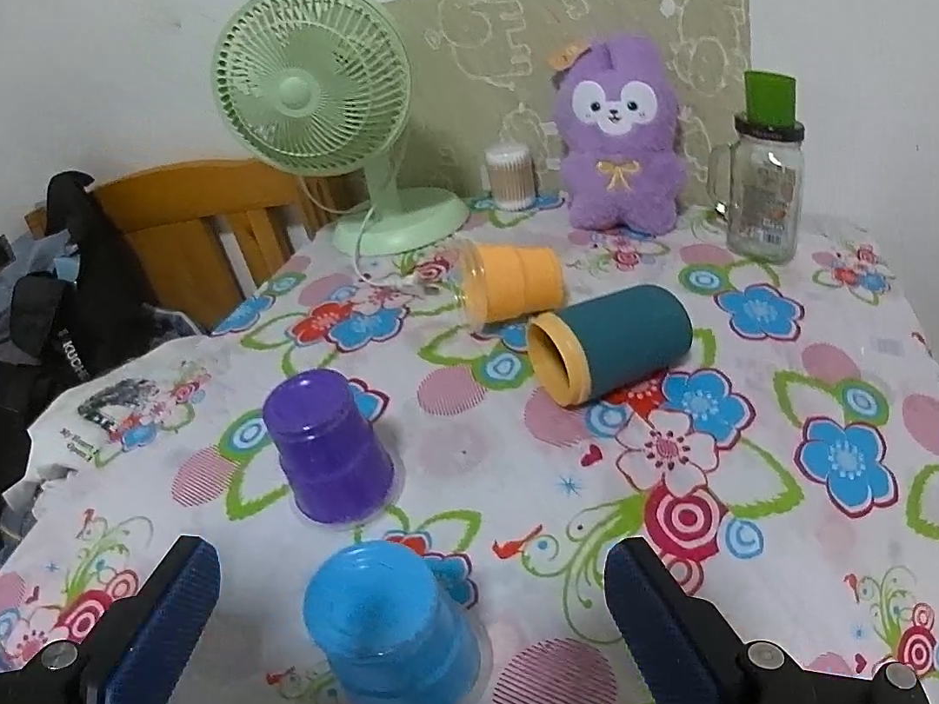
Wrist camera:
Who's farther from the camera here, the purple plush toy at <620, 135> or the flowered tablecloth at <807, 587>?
purple plush toy

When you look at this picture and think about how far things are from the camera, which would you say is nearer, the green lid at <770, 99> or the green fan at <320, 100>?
green lid

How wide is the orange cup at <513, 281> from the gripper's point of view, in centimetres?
6.1

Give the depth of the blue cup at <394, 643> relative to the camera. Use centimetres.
17.6

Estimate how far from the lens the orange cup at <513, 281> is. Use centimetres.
40.6

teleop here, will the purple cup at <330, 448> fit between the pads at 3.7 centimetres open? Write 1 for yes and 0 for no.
0

